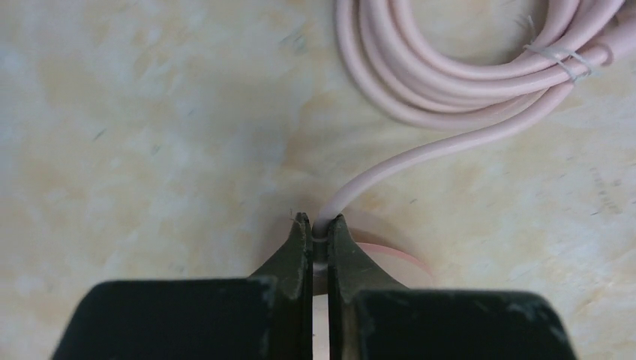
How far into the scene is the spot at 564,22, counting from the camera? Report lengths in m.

0.131 m

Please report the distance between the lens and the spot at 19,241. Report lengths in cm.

21.2 cm

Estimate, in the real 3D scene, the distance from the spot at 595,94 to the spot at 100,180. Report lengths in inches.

10.3 in

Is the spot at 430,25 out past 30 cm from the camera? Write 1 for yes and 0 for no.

0

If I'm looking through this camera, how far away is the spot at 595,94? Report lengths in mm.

146 mm

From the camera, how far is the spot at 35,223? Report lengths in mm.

205 mm

